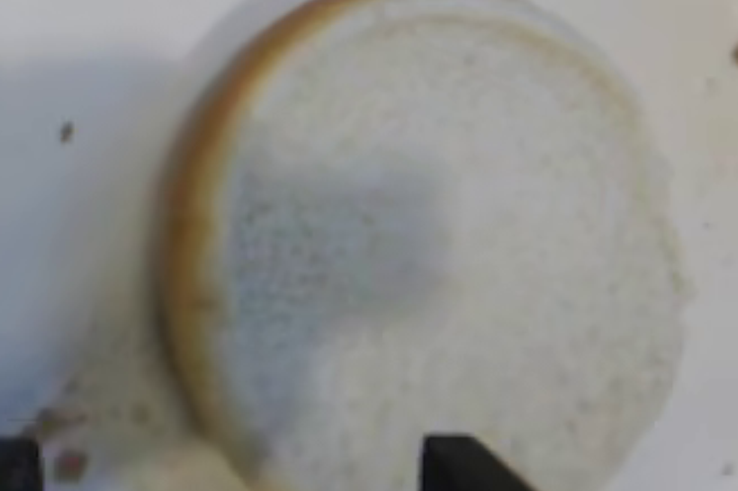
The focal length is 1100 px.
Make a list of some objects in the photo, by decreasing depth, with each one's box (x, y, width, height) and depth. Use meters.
brown crumb: [52, 448, 38, 36]; 0.159 m
brown crumb: [20, 405, 66, 39]; 0.157 m

